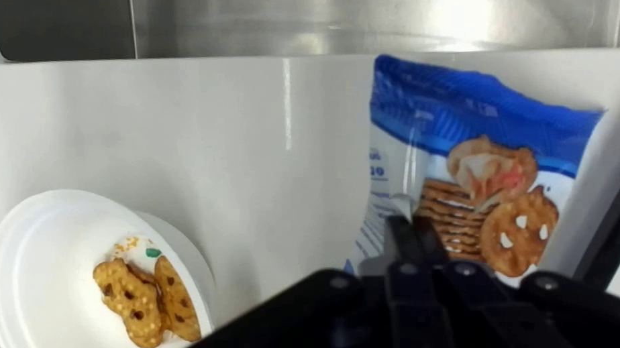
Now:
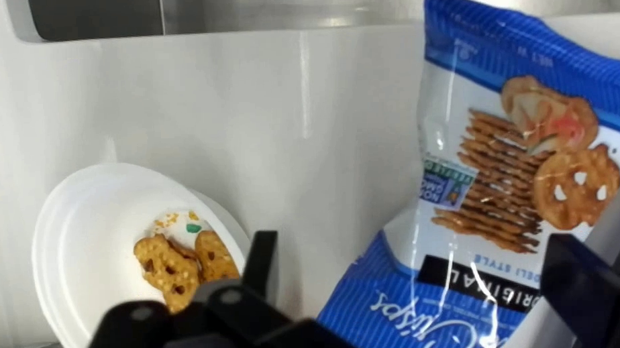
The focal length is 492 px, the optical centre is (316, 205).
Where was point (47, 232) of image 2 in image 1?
[1, 257]
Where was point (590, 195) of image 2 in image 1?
[533, 236]
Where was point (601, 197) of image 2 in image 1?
[543, 236]
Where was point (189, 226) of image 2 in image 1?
[149, 251]
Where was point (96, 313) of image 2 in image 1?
[53, 338]
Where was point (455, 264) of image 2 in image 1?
hidden
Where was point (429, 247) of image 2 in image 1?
hidden
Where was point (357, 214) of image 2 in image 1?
[315, 242]
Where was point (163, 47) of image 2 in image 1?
[123, 71]
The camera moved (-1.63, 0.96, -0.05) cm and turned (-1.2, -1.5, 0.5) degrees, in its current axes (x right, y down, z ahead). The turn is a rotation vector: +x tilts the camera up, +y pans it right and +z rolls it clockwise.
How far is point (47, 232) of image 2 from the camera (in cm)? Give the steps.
Same point in image 1: (1, 257)
Lens distortion: small
Corrected for the turn = (1, 257) rotated by (1.2, 1.5, -0.5) degrees = (20, 248)
Disparity in x = 20 - 47 = -27 px
Pixels from centre = 20 - 316 = -296 px
Depth = (focal length * move right - pixels from centre * move ahead) / disparity = (492 * (-1.63) - (-296) * (-0.05)) / (-27) = (-801.96 - 14.8) / (-27) = -816.76 / (-27) = 30.3 cm
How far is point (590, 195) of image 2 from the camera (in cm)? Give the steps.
Same point in image 1: (533, 236)
Lens distortion: small
Corrected for the turn = (533, 236) rotated by (1.2, 1.5, -0.5) degrees = (549, 224)
Disparity in x = 549 - 590 = -41 px
Pixels from centre = 549 - 316 = 233 px
Depth = (focal length * move right - pixels from centre * move ahead) / disparity = (492 * (-1.63) - 233 * (-0.05)) / (-41) = (-801.96 - (-11.65)) / (-41) = -790.31 / (-41) = 19.3 cm
